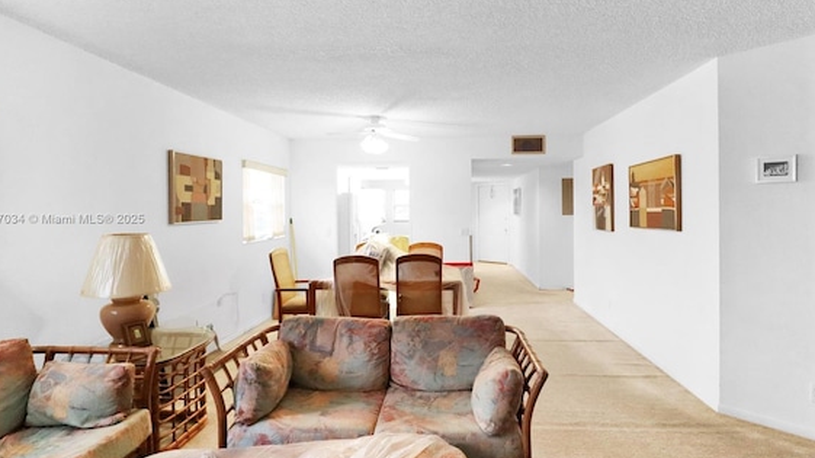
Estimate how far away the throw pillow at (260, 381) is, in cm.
211.7
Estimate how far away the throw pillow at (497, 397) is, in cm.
200.2
